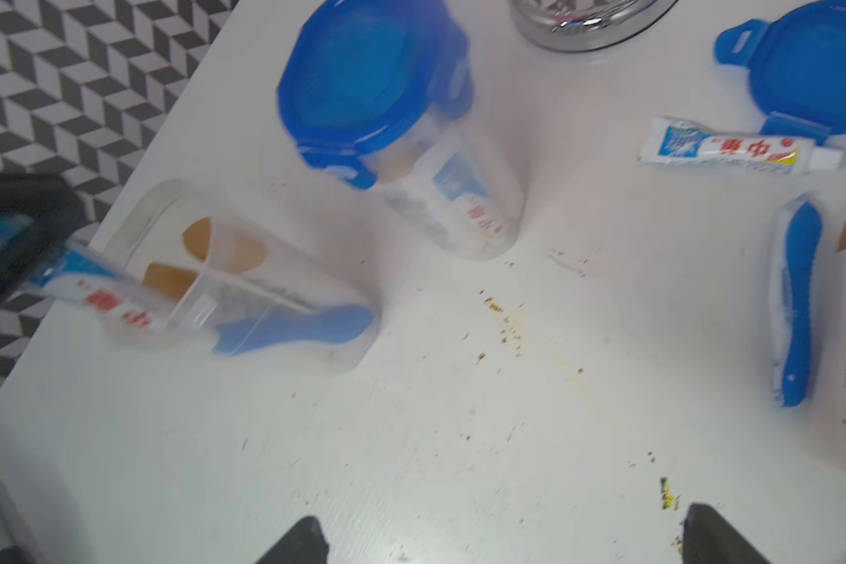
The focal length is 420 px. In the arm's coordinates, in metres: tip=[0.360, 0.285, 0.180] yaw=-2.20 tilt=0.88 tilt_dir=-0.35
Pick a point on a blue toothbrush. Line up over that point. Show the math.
Blue toothbrush: pixel (297, 326)
Spot straight below the gripper: (571, 496)
Error right in the image ≈ -0.150 m
Error up in the image ≈ 0.086 m
Image right, in the arm's axes = (cos(yaw), sin(yaw)) = (cos(-2.20), sin(-2.20)) = (-0.589, -0.808)
Image up, in the arm's axes = (-sin(yaw), cos(yaw)) = (0.808, -0.589)
Move = error right × image right + error up × image up = -0.150 × (-0.589, -0.808) + 0.086 × (0.808, -0.589) = (0.158, 0.071) m
Target = tip + move = (0.360, 0.285) + (0.158, 0.071) = (0.518, 0.356) m
Length of the move = √(0.158² + 0.071²) = 0.173 m
Lined up before moving (within 0.02 m)? 0.173 ≥ 0.02, so no
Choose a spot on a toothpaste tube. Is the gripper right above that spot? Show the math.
Toothpaste tube: pixel (98, 296)
Spot straight below the gripper: (571, 496)
Error right in the image ≈ -0.178 m
Error up in the image ≈ 0.076 m
Image right, in the arm's axes = (cos(yaw), sin(yaw)) = (cos(-2.20), sin(-2.20)) = (-0.589, -0.808)
Image up, in the arm's axes = (-sin(yaw), cos(yaw)) = (0.808, -0.589)
Move = error right × image right + error up × image up = -0.178 × (-0.589, -0.808) + 0.076 × (0.808, -0.589) = (0.166, 0.099) m
Target = tip + move = (0.360, 0.285) + (0.166, 0.099) = (0.526, 0.384) m
Length of the move = √(0.166² + 0.099²) = 0.193 m
Lined up (within 0.02 m)? 0.193 ≥ 0.02, so no
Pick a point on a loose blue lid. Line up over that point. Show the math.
Loose blue lid: pixel (841, 65)
Spot straight below the gripper: (571, 496)
Error right in the image ≈ 0.175 m
Error up in the image ≈ 0.222 m
Image right, in the arm's axes = (cos(yaw), sin(yaw)) = (cos(-2.20), sin(-2.20)) = (-0.589, -0.808)
Image up, in the arm's axes = (-sin(yaw), cos(yaw)) = (0.808, -0.589)
Move = error right × image right + error up × image up = 0.175 × (-0.589, -0.808) + 0.222 × (0.808, -0.589) = (0.076, -0.272) m
Target = tip + move = (0.360, 0.285) + (0.076, -0.272) = (0.436, 0.013) m
Length of the move = √(0.076² + (-0.272)²) = 0.282 m
Lined up before moving (within 0.02 m)? 0.282 ≥ 0.02, so no
